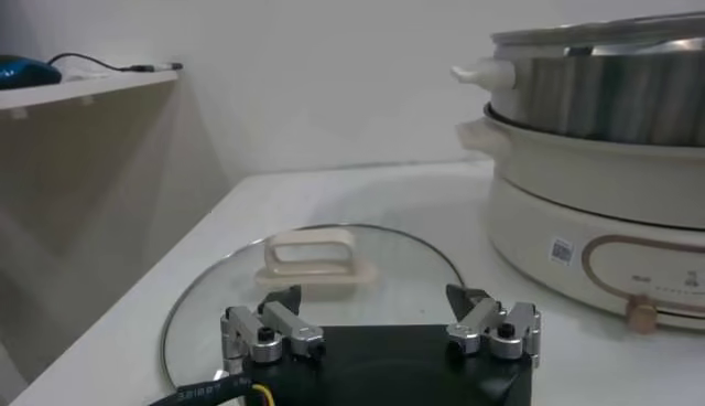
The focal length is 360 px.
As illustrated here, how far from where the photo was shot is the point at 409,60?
24.33 inches

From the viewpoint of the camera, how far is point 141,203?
2.525 feet

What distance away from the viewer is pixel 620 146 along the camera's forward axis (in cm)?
23.9

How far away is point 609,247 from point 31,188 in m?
1.02

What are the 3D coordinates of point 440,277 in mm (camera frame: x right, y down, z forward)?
(84, 71, 363)

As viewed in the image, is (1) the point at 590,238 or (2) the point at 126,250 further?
(2) the point at 126,250

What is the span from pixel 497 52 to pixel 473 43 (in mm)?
307

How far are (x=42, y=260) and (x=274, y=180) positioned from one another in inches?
24.92

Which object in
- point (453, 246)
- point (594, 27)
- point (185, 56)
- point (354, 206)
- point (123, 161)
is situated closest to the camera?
point (594, 27)

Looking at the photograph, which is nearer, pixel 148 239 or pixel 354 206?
pixel 354 206

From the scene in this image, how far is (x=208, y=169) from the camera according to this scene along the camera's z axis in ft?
2.40

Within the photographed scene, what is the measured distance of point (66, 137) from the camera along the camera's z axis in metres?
0.72

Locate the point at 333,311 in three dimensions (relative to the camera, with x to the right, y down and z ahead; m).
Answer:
(-0.021, 0.097, 0.335)

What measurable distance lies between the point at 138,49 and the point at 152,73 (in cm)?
10.7

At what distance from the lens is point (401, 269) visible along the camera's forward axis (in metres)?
0.38

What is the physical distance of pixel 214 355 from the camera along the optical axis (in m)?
0.30

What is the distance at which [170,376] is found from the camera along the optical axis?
0.28 meters
